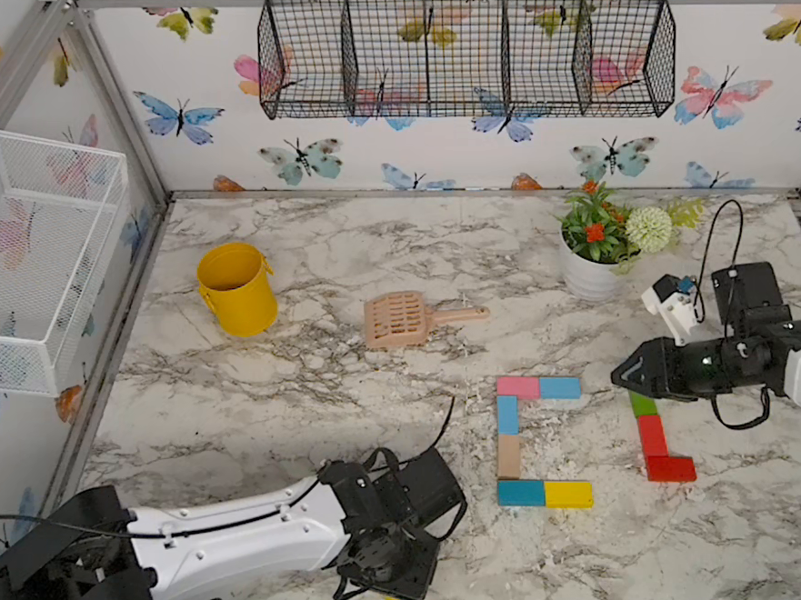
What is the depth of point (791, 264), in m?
1.14
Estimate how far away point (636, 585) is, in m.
0.83
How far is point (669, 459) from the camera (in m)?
0.91
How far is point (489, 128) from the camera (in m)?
1.18
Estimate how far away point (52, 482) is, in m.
0.95
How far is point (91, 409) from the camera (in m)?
1.02
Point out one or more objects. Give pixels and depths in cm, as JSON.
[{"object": "teal building block", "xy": [519, 492], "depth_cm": 89.0}, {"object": "red flat building block", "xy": [653, 437], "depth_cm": 93.7}, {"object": "natural wood building block", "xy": [509, 448], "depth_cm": 92.5}, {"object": "pink building block", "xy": [507, 386], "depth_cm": 98.2}, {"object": "small yellow building block", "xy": [560, 495], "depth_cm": 88.5}, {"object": "artificial green flower plant", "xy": [595, 226], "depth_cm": 97.4}]
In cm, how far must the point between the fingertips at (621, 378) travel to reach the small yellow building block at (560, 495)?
17.2
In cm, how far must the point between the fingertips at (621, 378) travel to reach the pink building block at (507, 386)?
17.7
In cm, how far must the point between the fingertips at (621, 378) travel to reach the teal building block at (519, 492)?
19.8
